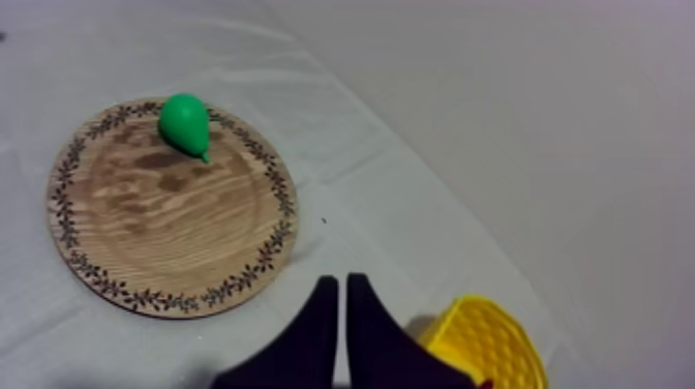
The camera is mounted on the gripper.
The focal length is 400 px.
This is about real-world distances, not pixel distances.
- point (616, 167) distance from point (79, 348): 71.4 cm.
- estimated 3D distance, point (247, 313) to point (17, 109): 40.2 cm.
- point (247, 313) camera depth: 40.2 cm.
